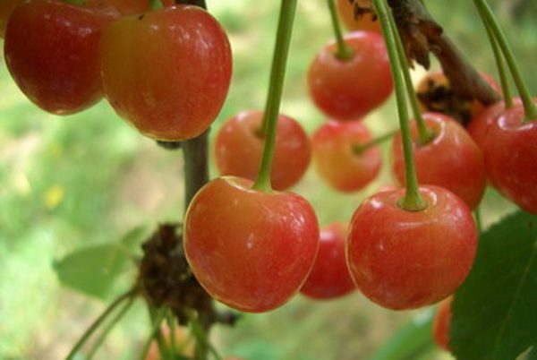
How far away does the red cherry at (249, 243) sit from the point where this was shot? Roughly is fine. 7 in.
How far should the jaws open to grab the red cherry at (249, 243)? Roughly is fine. 1 in.
Distance between the red cherry at (249, 243) and the cherry stem at (410, 88) please
Roughly is fine. 2 in.
